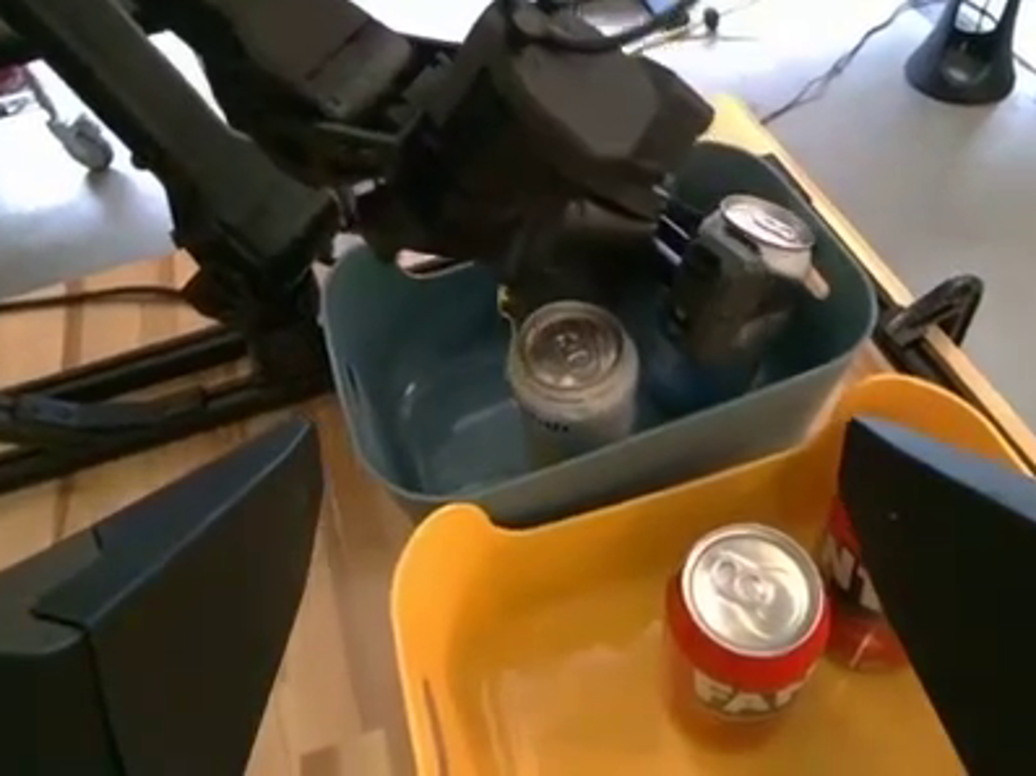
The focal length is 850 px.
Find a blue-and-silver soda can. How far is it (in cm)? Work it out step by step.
Pixel: (732, 298)
Edge pixels: (676, 280), (774, 339)
Size in the image = √((774 − 676)² + (339 − 280)²) = 114 px
Actual size ≈ 5.2 cm
Depth = focal length × actual size ÷ size in the image = 850 × 5.2 ÷ 114 = 38.8 cm
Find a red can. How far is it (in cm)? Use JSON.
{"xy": [865, 647], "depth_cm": 39.8}
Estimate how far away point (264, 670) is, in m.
0.09
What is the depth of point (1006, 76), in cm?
201.6
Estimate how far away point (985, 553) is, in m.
0.08
